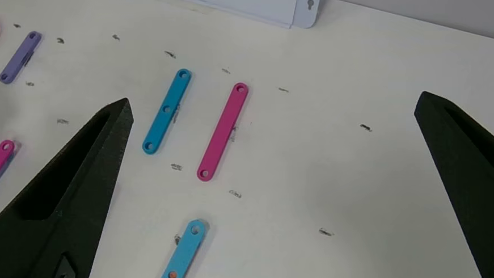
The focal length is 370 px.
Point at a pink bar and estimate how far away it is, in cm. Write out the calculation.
Position in the image: (228, 118)
Edge pixels: (202, 180), (243, 83)
Span in pixels = sqrt((243 - 202)**2 + (180 - 83)**2) = 105 px
Real span ~ 12.9 cm
Depth = focal length * real span / span in pixels = 370 * 12.9 / 105 = 45.5 cm
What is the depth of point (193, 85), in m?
0.47
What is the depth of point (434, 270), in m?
0.36
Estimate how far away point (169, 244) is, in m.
0.40
